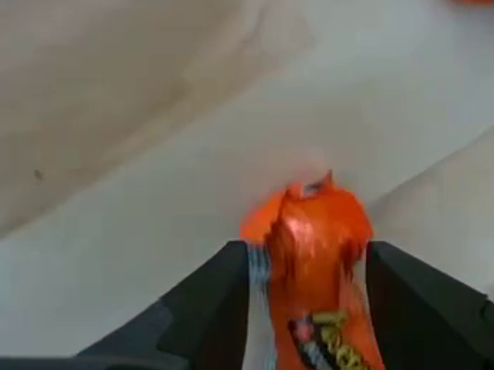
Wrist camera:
The distance from the camera to the shiny orange wrapped candy bar @ (315,304) is four inches.
